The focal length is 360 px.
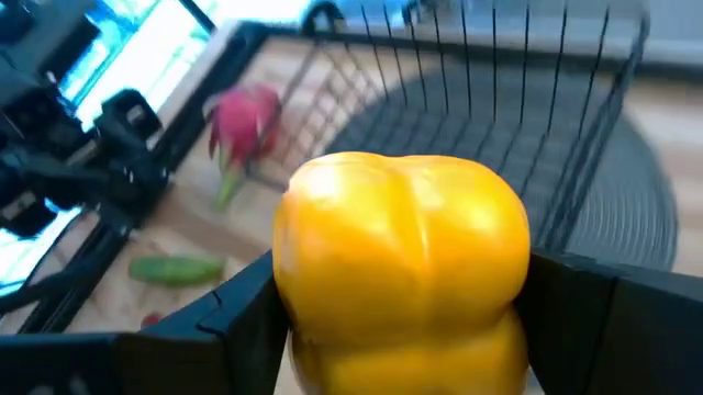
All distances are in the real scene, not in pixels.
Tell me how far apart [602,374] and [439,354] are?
0.03 metres

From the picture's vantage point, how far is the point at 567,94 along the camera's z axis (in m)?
0.38

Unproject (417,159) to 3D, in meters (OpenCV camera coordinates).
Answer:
(0.016, -0.011, 0.096)

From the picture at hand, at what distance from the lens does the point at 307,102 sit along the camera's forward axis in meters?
0.54

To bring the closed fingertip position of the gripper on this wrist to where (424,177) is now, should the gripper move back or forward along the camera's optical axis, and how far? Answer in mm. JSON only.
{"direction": "back", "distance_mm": 24}

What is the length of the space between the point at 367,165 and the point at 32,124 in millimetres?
431

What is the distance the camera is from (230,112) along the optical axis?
0.48 metres

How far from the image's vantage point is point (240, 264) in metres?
0.46

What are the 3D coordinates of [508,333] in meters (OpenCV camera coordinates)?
(0.035, 0.032, 0.084)

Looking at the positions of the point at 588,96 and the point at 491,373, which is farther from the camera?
the point at 588,96

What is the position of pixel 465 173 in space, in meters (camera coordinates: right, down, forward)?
(0.026, -0.006, 0.086)

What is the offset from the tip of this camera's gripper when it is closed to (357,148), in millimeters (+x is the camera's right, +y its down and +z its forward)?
(-12, -83, 350)

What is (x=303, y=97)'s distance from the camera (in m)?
0.55

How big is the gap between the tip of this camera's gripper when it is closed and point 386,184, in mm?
36

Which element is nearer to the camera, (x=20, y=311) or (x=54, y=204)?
(x=54, y=204)

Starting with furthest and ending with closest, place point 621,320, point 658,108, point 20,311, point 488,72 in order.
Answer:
1. point 20,311
2. point 488,72
3. point 658,108
4. point 621,320

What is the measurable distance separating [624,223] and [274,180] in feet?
1.32

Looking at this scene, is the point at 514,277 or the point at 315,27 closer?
the point at 514,277

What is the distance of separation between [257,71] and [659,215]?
1.962ft

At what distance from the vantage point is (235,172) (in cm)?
50.0

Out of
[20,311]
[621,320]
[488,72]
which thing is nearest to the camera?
[621,320]

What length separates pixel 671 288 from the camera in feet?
0.18

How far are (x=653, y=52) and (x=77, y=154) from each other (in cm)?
60.3

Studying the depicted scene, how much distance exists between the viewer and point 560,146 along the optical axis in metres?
0.36

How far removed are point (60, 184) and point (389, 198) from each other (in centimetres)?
40.3

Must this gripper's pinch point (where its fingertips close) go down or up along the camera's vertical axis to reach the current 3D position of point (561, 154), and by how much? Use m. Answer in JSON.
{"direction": "up", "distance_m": 0.063}

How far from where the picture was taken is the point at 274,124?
1.657 ft
